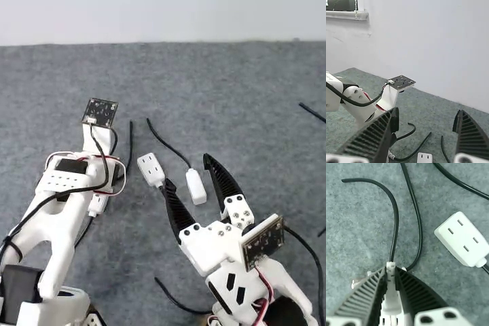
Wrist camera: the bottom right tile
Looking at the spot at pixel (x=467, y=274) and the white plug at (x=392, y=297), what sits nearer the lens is the white plug at (x=392, y=297).
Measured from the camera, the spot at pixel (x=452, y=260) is sixteen centimetres away.
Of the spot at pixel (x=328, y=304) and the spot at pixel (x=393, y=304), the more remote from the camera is the spot at pixel (x=328, y=304).
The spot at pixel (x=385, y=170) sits seventeen centimetres from the camera.
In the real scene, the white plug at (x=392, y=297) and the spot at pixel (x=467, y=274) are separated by eight centimetres, point to point.
